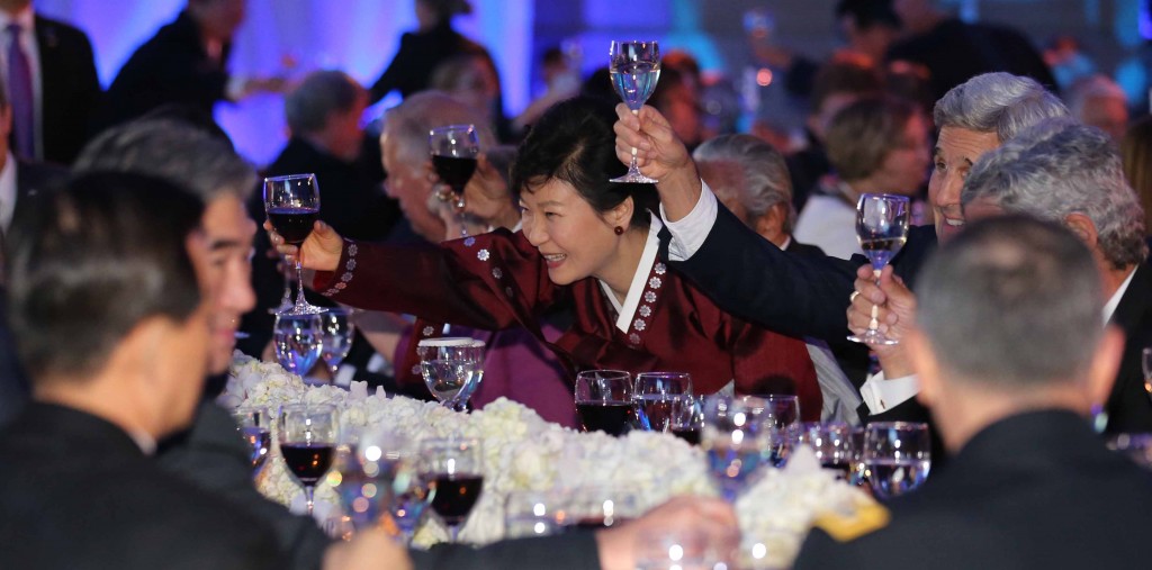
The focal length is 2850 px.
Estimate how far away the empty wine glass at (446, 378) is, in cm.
583.2
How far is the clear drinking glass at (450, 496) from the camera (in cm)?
389.6
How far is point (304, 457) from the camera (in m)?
4.40
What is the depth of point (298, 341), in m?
6.71
